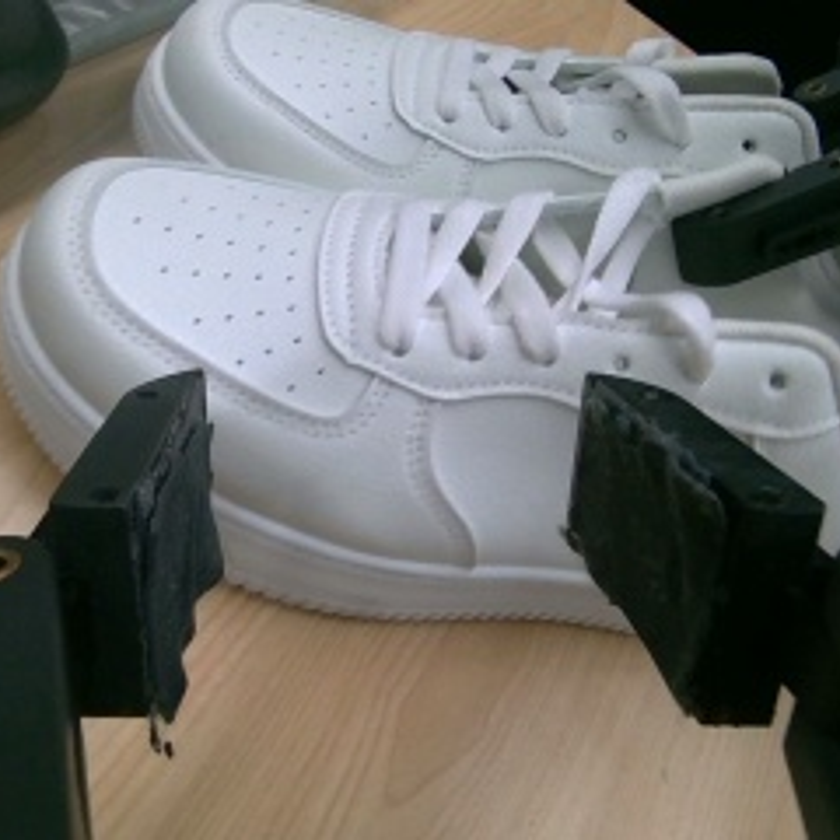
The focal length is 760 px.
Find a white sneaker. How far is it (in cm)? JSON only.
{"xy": [397, 323], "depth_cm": 16.7}
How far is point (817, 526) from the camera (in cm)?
7.0
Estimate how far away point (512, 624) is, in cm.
22.3
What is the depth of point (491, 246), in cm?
17.8
